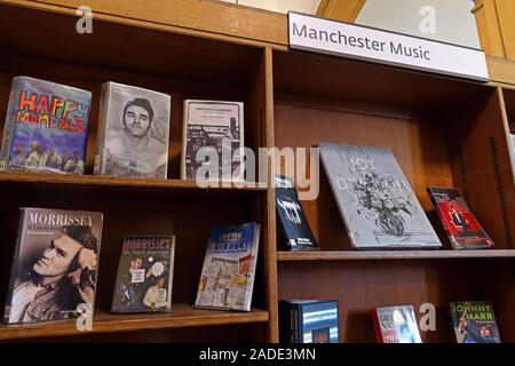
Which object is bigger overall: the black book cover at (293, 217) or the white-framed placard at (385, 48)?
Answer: the white-framed placard
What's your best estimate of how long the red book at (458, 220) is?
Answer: 0.22 metres
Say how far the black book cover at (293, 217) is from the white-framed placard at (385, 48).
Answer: 0.51 metres
